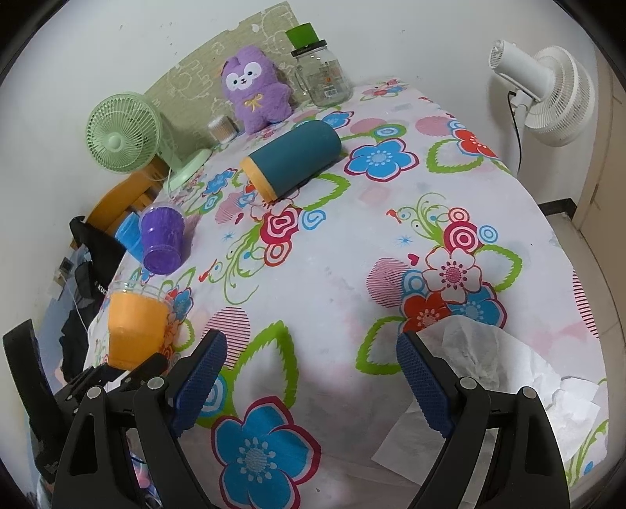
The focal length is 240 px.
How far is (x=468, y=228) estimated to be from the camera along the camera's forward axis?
147 millimetres

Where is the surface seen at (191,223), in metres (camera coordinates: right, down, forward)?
(-0.188, -0.070, 0.342)

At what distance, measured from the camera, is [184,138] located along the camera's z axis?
57.1 cm

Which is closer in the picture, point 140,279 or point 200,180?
point 140,279

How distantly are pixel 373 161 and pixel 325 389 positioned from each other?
0.726ft

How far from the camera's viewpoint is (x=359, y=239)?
0.184 m

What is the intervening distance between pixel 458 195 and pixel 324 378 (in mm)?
172

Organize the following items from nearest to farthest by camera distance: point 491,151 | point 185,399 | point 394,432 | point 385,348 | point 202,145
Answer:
point 185,399 < point 394,432 < point 385,348 < point 491,151 < point 202,145

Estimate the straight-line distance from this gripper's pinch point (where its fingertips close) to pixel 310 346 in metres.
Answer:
0.027

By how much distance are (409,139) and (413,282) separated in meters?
0.190

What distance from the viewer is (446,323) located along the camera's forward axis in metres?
0.114

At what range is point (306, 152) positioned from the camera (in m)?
0.233

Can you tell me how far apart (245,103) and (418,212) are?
0.464m

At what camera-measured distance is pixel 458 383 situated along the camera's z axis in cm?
6.6

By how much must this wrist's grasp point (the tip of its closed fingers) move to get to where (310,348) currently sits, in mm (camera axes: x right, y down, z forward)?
(-2, 16, 22)

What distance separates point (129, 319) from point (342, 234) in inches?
7.90

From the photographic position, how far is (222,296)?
0.215 metres

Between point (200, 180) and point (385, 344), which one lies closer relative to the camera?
point (385, 344)

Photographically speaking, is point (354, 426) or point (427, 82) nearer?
point (354, 426)

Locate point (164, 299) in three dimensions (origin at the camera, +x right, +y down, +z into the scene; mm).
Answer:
(-183, 39, 259)

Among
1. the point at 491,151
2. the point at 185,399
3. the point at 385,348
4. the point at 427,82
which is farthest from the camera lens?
the point at 427,82

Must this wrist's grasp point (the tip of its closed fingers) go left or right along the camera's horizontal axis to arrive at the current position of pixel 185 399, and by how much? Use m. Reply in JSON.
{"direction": "left", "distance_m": 0.045}

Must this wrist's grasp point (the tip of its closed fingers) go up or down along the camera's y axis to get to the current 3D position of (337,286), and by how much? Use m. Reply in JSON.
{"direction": "up", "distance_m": 0.023}

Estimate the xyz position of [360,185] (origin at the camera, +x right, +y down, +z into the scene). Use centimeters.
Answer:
(4.7, -8.0, 22.0)

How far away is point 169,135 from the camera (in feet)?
1.682

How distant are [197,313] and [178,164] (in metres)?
0.514

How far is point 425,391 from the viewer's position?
76 millimetres
